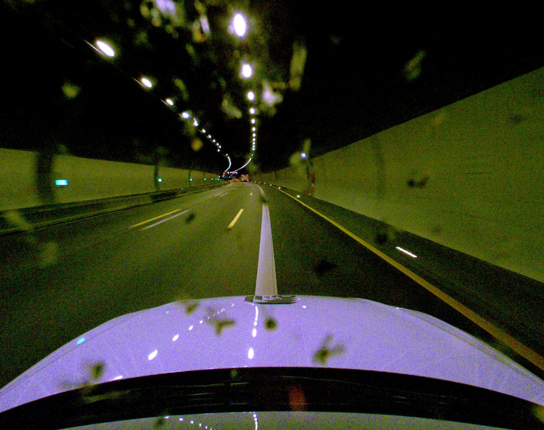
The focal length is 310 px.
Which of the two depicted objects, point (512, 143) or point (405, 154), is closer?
point (512, 143)

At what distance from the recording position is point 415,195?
28.4ft

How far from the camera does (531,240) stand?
16.0ft

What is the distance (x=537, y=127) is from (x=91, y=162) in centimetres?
2495

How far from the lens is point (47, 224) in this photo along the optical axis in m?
10.4

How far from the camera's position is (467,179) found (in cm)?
640

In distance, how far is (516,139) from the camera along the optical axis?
5.02 meters

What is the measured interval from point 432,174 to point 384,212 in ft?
9.93

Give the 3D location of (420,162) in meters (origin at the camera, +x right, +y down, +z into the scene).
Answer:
(3.86, -1.37, 8.21)

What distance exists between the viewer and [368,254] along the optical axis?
256 inches

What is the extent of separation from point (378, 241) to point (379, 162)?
462cm

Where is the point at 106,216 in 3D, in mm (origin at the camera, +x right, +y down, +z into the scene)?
(-6912, 50, 13041)

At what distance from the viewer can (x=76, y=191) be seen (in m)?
20.9

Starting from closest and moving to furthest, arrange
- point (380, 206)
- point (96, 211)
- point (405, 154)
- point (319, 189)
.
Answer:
point (405, 154) < point (380, 206) < point (96, 211) < point (319, 189)

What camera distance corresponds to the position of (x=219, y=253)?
6.71 m

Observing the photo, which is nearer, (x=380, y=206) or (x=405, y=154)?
(x=405, y=154)

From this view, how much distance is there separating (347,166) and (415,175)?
270 inches

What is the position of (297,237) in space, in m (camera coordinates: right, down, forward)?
(0.65, 0.56, 8.36)

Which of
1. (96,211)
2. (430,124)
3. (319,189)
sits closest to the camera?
(430,124)

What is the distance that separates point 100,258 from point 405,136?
8.09 m

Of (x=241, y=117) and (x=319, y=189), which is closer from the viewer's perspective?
(x=319, y=189)

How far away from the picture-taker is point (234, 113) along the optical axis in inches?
1188

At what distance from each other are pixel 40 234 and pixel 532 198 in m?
11.5
